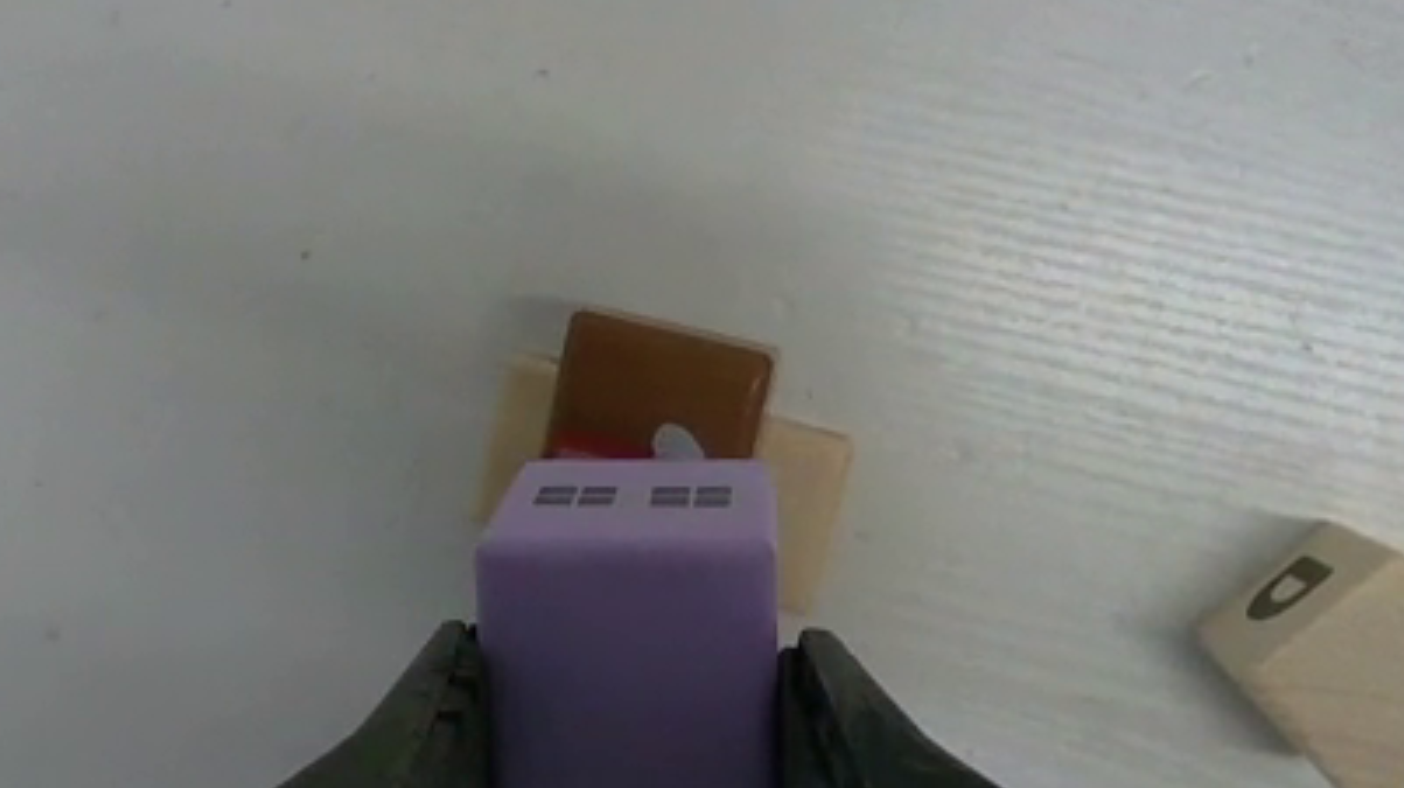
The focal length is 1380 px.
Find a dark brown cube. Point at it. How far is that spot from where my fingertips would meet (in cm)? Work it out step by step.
Where the fingertips would meet: at (635, 657), depth ≈ 14.9 cm
Dark brown cube: at (670, 379), depth ≈ 19.6 cm
Ahead = object depth − fingertip depth = 19.6 − 14.9 = 4.7 cm
Right of the fingertips ≈ 0.4 cm
Down from the fingertips ≈ -3.2 cm
Straight-line distance = √(ahead² + right² + down²) = √(4.7² + 0.4² + (-3.2)²) = 5.7 cm
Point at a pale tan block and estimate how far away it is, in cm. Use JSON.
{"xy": [810, 502], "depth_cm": 22.5}
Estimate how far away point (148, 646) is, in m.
0.255
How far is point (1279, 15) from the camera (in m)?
0.221
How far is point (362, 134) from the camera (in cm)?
24.2
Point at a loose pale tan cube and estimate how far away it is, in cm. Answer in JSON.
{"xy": [1356, 660], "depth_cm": 20.1}
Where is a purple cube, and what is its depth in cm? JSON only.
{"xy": [631, 628], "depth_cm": 13.5}
